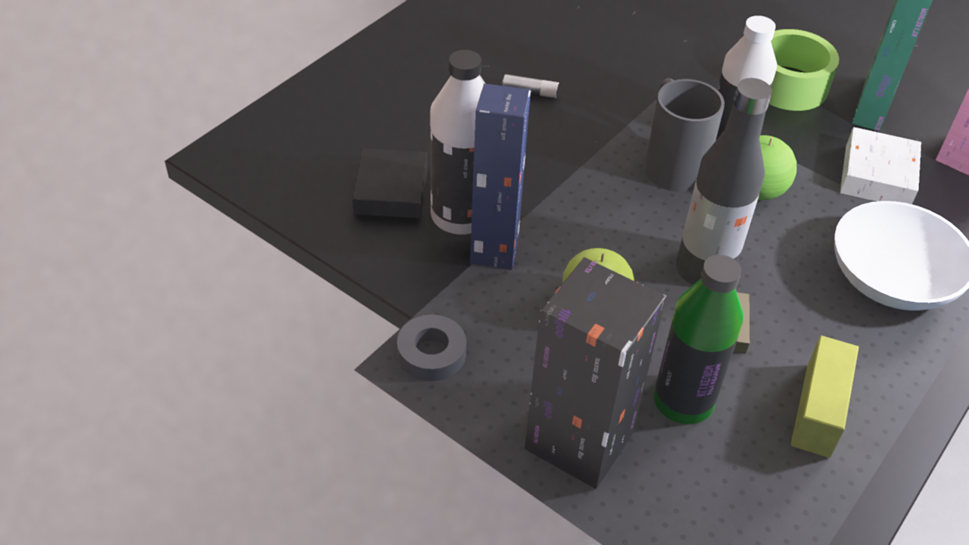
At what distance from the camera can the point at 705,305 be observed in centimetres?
87.5

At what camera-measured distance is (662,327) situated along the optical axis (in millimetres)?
1053

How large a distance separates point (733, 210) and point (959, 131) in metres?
0.36

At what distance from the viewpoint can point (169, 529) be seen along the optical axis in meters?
1.76

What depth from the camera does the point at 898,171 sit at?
3.853 ft

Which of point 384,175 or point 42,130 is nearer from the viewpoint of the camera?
point 384,175

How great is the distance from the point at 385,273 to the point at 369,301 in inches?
1.29

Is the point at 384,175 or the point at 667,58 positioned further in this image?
the point at 667,58

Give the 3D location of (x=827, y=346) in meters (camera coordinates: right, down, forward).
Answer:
(0.313, 0.067, 0.984)

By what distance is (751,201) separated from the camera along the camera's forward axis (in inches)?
39.59

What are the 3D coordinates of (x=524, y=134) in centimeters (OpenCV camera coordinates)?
(3.6, -12.5, 97.7)

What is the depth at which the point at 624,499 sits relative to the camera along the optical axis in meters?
0.92

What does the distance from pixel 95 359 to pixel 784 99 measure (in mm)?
1342

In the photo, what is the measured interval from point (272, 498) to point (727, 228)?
41.98 inches

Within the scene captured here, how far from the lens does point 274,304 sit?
2092 mm

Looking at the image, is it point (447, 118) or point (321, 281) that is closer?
point (447, 118)

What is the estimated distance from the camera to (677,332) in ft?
2.98
